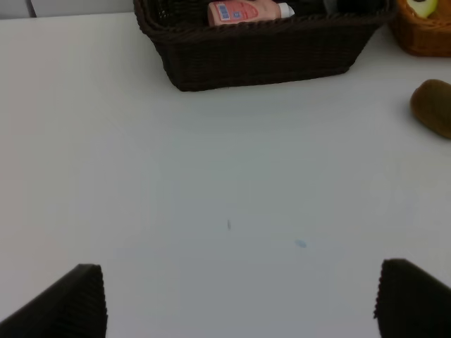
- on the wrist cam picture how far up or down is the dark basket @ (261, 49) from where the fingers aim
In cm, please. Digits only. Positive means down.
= -1.1
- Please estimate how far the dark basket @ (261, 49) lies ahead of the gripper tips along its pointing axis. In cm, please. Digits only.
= 41.1
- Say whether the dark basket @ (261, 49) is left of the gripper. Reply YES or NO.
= NO.
